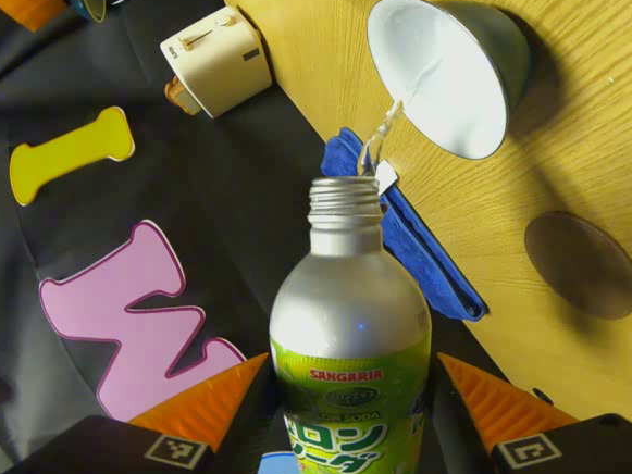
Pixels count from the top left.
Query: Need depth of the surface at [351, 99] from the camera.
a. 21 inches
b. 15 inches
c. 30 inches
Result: b. 15 inches
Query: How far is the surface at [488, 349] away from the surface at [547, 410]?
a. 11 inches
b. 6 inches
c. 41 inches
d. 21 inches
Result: d. 21 inches
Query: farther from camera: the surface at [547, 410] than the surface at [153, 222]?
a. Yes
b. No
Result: b. No
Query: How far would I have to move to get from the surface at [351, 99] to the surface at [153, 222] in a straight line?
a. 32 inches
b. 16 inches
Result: b. 16 inches
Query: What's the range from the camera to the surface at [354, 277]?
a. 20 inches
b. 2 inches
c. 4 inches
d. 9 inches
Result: c. 4 inches
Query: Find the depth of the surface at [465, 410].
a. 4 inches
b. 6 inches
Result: a. 4 inches
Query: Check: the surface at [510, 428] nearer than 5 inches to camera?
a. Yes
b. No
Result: a. Yes
